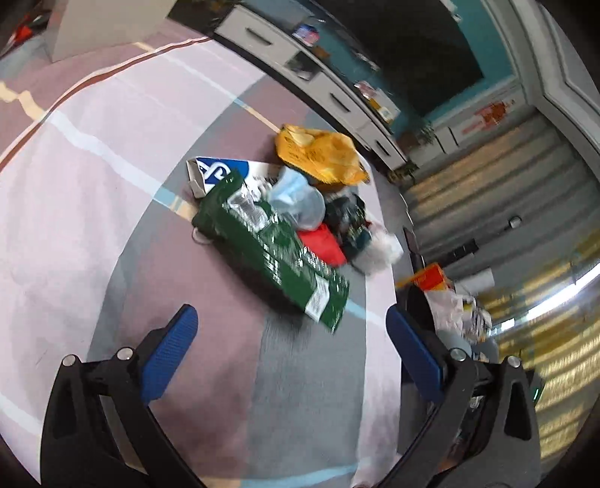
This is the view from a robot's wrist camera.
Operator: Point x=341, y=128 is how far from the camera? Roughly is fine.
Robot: 179 centimetres
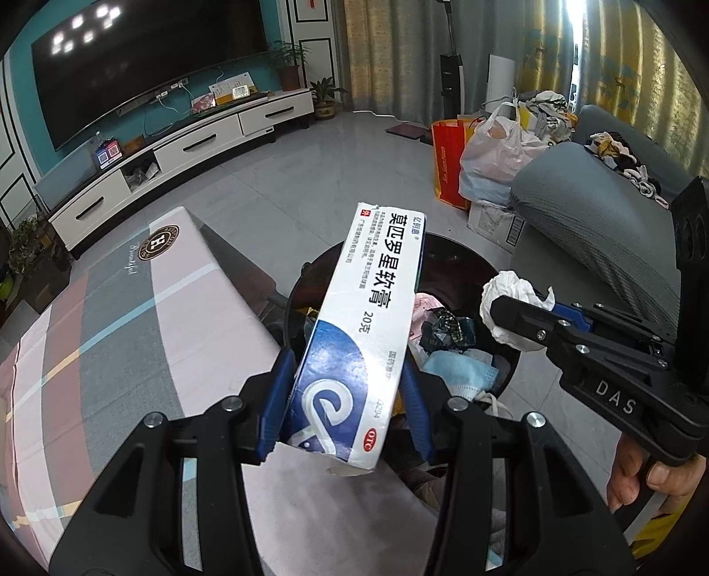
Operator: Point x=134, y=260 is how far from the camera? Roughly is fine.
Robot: 34 centimetres
